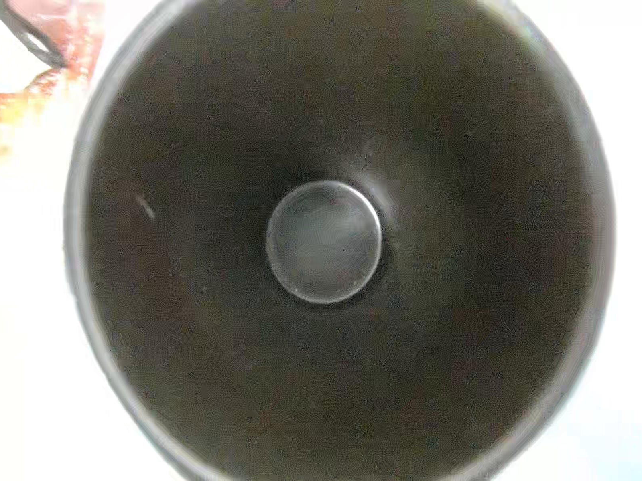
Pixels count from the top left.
Roughly how far is the point at (9, 427) from the point at (219, 112) in the actual scene in cm? Answer: 22.9 cm
Does the point at (219, 112) appear deeper in the image than the point at (102, 32)? (yes/no) Answer: no
The point at (512, 146) is less than 3 cm from camera, true? (yes/no) Answer: no
What's the distance to the point at (623, 339) from the camera position in cm? Answer: 14.3 cm
From the camera's point of view, is the point at (147, 452) more than 7 cm away? (yes/no) Answer: yes
Please give distance of the point at (512, 146) from the point at (147, 452). Measure in cm. Answer: 21.6 cm
